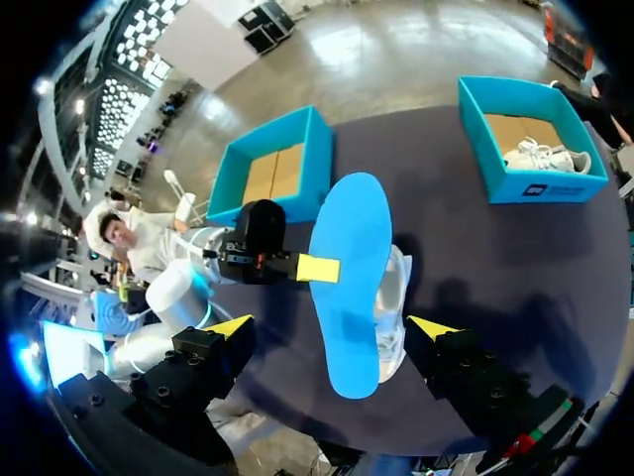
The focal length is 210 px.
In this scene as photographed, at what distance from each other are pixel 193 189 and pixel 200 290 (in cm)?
324.5

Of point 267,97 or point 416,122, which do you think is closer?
point 416,122

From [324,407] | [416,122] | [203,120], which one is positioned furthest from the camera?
[203,120]

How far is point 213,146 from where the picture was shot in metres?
2.798

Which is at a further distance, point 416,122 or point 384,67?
point 384,67

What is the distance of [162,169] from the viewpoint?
4.033 meters

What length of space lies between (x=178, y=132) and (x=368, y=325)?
272.39 inches

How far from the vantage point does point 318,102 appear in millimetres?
1901

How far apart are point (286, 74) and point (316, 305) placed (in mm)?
3582

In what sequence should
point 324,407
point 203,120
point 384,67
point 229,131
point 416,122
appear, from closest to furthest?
point 324,407, point 416,122, point 384,67, point 229,131, point 203,120

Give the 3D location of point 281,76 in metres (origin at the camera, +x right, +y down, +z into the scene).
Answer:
(-0.788, -2.667, 2.478)

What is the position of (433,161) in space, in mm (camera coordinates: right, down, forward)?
(258, -208, 452)

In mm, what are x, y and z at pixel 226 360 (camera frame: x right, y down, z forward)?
(-44, 49, 70)

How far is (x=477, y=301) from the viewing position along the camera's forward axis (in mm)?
346

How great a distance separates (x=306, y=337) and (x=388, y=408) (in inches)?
10.93

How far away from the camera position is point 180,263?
30.6 cm

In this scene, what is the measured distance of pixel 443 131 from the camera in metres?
0.452

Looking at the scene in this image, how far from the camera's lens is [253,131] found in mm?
581

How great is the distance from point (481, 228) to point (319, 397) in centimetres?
56.9

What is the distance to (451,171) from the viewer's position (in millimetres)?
426

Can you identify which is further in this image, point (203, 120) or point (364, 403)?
point (203, 120)

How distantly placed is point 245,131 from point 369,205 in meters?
2.935

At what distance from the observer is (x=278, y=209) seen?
27.8 centimetres
